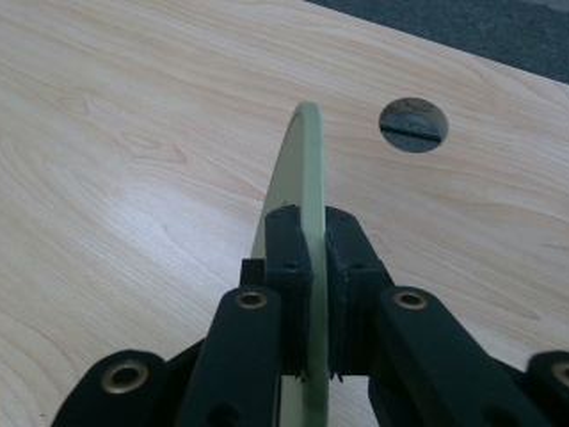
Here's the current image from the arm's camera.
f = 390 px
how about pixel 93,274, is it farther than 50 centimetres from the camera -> no
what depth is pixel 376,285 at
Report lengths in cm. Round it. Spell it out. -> eight centimetres
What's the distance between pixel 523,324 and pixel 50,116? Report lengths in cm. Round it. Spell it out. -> thirty-seven centimetres
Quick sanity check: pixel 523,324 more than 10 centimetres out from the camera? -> yes
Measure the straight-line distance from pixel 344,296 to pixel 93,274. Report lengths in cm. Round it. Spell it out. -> twenty-two centimetres
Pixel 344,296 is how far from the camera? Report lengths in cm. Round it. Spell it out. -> eight centimetres
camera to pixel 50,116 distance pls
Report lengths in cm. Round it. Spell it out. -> thirty-one centimetres
